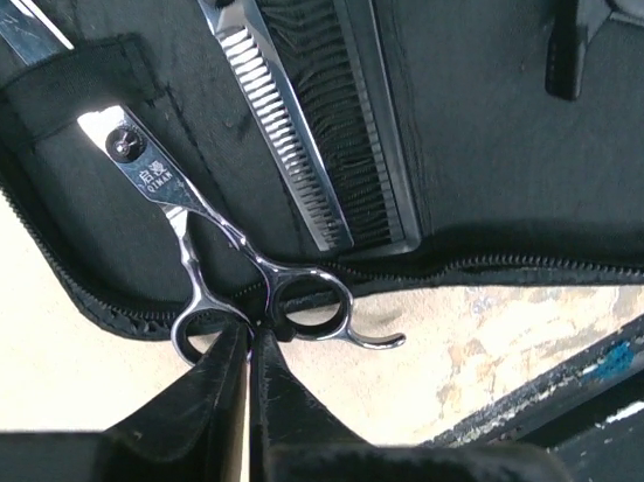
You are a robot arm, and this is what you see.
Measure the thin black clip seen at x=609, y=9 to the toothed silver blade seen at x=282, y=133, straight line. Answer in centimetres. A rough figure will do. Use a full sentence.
As the crow flies, the thin black clip seen at x=609, y=9 to the toothed silver blade seen at x=282, y=133 is 8 cm.
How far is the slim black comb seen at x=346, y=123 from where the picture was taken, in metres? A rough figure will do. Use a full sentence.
In this image, the depth of the slim black comb seen at x=346, y=123 is roughly 0.13 m.
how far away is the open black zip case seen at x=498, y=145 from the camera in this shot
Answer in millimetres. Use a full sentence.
In this image, the depth of the open black zip case seen at x=498, y=145 is roughly 136 mm.
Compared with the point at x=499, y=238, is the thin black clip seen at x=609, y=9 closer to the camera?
Yes
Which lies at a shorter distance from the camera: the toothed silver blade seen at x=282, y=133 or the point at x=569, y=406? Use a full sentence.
Looking at the toothed silver blade seen at x=282, y=133 and the point at x=569, y=406, what sits nearer the lens is the toothed silver blade seen at x=282, y=133.
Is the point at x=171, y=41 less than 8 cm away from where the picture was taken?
No
